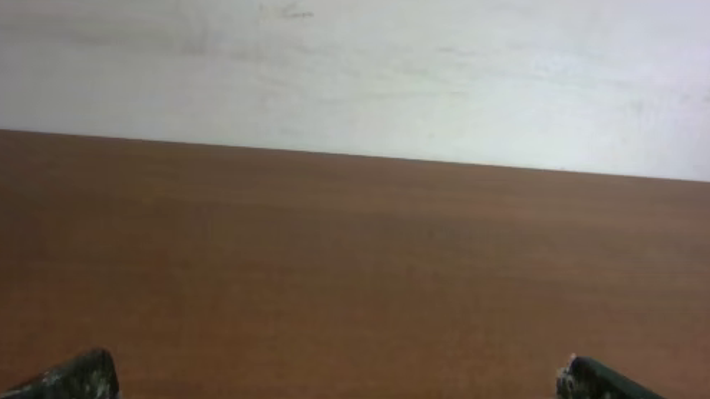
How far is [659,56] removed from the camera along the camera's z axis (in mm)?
584

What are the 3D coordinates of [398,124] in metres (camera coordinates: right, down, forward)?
(0.056, -0.099, 0.618)

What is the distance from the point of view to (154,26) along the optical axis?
21.78 inches

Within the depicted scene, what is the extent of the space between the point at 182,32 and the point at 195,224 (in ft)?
0.837

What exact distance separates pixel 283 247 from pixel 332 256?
0.150ft

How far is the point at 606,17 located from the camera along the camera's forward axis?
1.842 feet

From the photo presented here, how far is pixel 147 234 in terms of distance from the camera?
0.424 metres

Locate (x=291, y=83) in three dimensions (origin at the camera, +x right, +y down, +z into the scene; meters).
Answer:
(-0.079, -0.145, 0.589)

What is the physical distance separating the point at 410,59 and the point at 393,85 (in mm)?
37

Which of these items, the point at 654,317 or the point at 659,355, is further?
the point at 654,317

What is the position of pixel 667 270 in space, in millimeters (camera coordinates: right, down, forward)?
(307, 70, 454)

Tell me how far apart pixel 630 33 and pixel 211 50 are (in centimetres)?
50.9

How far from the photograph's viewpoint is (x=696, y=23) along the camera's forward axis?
566mm

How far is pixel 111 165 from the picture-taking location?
53.6 centimetres

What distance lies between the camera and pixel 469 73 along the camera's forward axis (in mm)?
589

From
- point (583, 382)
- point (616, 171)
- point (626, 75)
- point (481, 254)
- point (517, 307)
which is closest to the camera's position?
point (583, 382)

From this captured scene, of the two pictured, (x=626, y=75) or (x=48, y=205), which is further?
(x=626, y=75)

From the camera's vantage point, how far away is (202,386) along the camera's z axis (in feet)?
0.937

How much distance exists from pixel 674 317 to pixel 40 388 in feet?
1.502

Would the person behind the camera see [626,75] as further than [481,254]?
Yes

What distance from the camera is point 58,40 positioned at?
558mm

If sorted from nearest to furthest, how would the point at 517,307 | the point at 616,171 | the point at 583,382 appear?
the point at 583,382, the point at 517,307, the point at 616,171

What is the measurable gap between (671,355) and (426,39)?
1.347 feet
